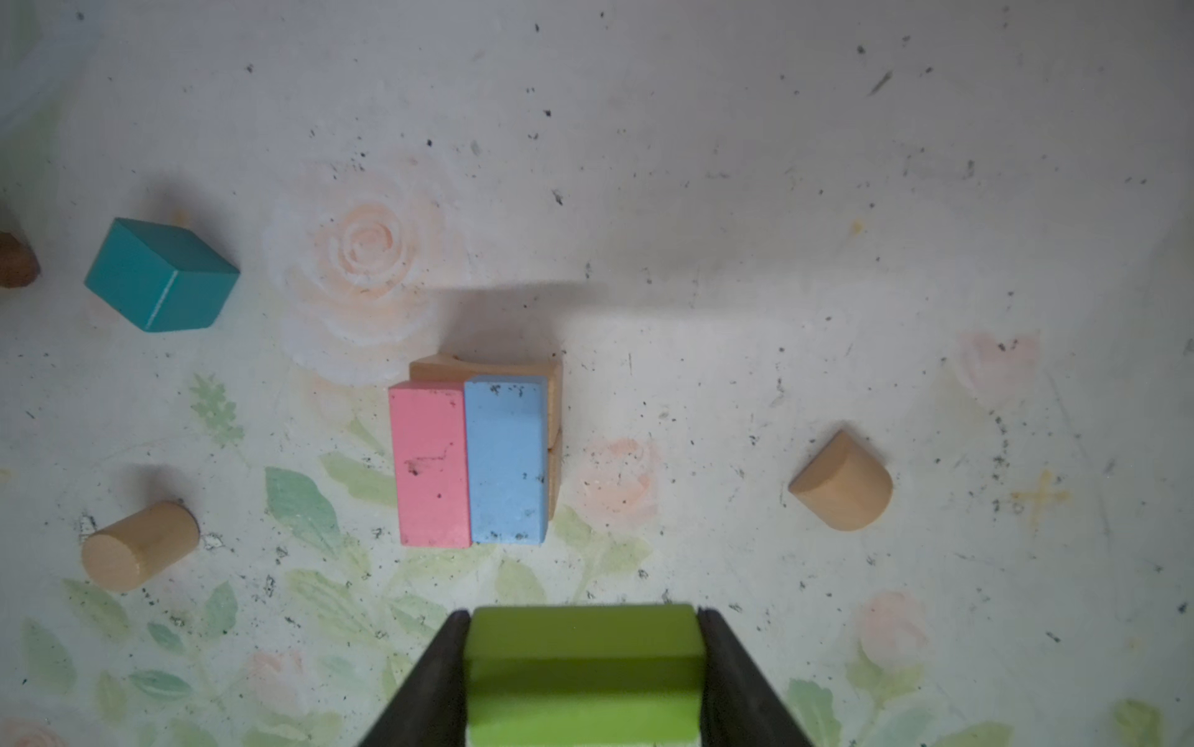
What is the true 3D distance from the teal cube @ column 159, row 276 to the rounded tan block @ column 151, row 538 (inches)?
4.7 inches
